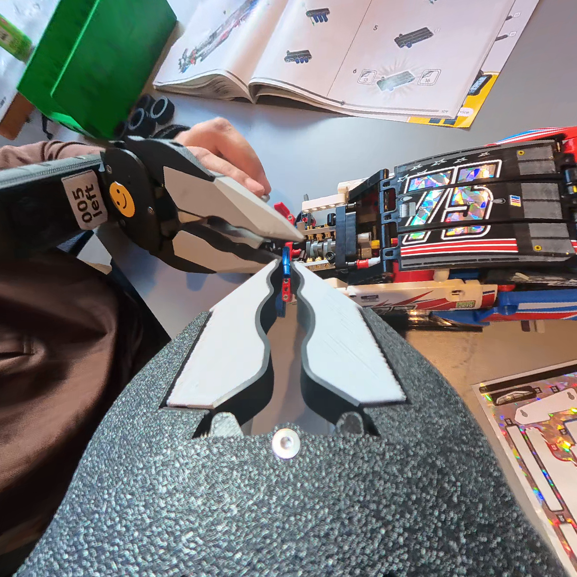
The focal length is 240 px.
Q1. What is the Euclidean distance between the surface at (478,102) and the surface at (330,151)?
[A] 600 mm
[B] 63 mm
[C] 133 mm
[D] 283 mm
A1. C

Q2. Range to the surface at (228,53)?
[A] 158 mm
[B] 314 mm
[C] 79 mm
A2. B

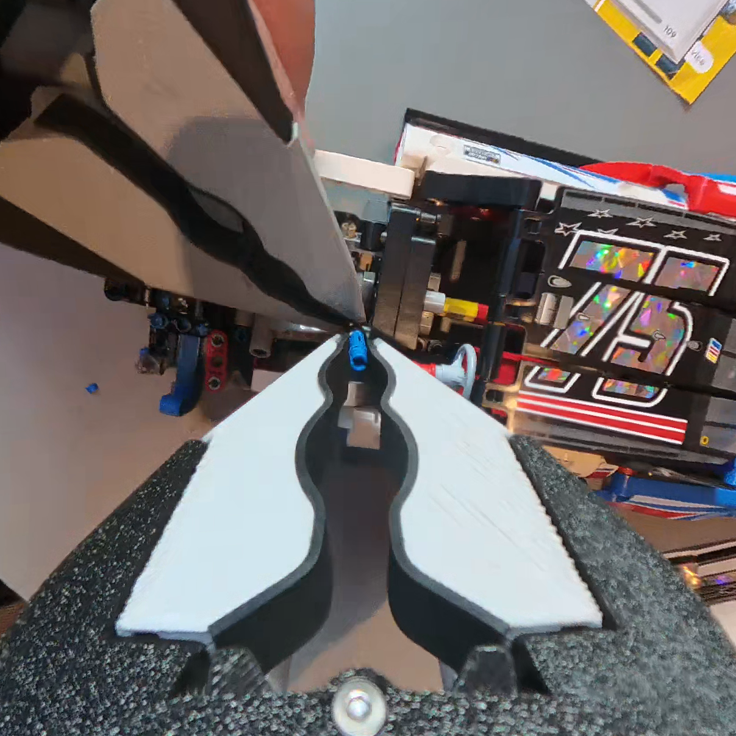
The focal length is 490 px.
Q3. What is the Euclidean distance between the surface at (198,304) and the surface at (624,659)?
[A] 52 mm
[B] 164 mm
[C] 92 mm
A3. B

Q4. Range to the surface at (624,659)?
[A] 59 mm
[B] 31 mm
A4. A

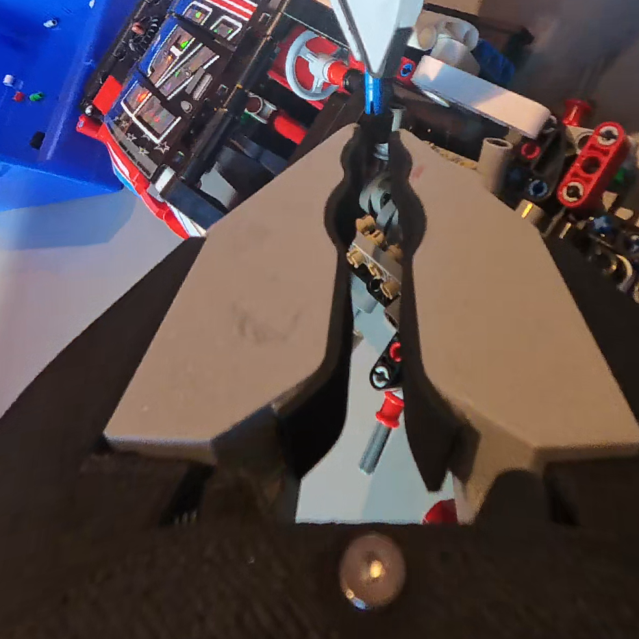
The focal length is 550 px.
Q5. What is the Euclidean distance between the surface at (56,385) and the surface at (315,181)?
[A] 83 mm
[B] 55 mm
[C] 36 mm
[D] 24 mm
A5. B

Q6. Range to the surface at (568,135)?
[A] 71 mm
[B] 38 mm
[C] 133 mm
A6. C

